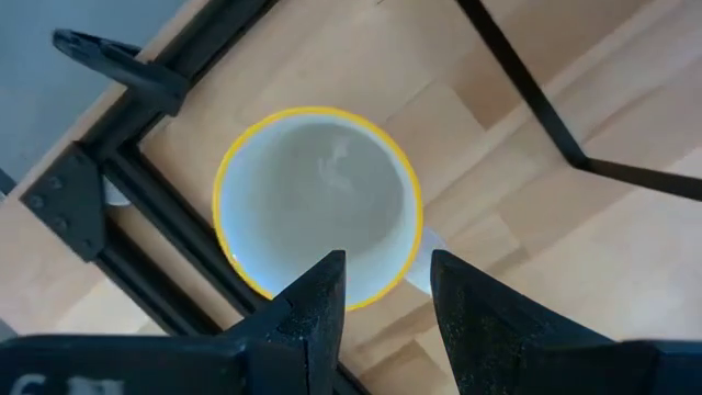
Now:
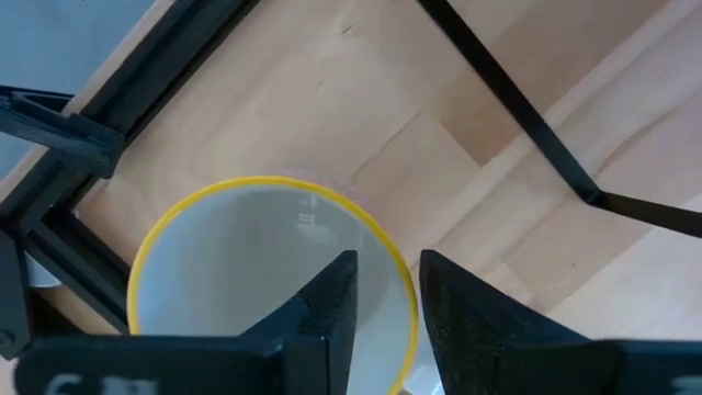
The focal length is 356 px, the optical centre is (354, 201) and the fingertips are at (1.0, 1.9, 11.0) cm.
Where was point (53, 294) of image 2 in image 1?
[120, 214]
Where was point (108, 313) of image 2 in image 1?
[169, 234]
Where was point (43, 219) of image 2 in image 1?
[118, 149]
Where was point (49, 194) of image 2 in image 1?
[125, 128]
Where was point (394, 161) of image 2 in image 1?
[411, 121]
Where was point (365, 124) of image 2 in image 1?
[389, 87]
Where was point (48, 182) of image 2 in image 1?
[124, 117]
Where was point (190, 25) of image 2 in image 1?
out of view
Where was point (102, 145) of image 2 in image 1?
[172, 88]
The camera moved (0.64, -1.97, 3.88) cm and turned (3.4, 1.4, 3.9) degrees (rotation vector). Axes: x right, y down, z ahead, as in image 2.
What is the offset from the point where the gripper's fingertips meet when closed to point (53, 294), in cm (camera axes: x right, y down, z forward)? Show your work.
Same point in image 1: (120, 214)
Lens distortion: small
With the camera's turn undone = (120, 214) rotated by (-3.4, -1.4, -3.9) degrees = (108, 252)
Disparity in x = 108 - 53 = 55 px
Pixels from centre = 108 - 354 = -246 px
Depth = (focal length * move right - pixels from centre * move ahead) / disparity = (356 * 0.64 - (-246) * 3.88) / 55 = (227.84 - (-954.48)) / 55 = 1182.32 / 55 = 21.5 cm
Right of the camera ≈ -18.4 cm
Down from the camera ≈ 5.7 cm
From the fingertips = (right, down, depth) - fingertips = (-18.4, 5.7, 21.5) - (1.0, 1.9, 11.0) = (-19.4, 3.8, 10.5) cm
Between the fingers? no
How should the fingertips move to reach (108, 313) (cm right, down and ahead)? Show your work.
Same point in image 1: (169, 234)
Lens distortion: small
With the camera's turn undone = (169, 234) rotated by (-3.4, -1.4, -3.9) degrees = (160, 269)
Disparity in x = 160 - 108 = 52 px
Pixels from centre = 160 - 354 = -194 px
Depth = (focal length * move right - pixels from centre * move ahead) / disparity = (356 * 0.64 - (-194) * 3.88) / 52 = (227.84 - (-752.72)) / 52 = 980.56 / 52 = 18.9 cm
Right of the camera ≈ -13.3 cm
Down from the camera ≈ 6.0 cm
From the fingertips = (right, down, depth) - fingertips = (-13.3, 6.0, 18.9) - (1.0, 1.9, 11.0) = (-14.3, 4.1, 7.9) cm
Between the fingers? no
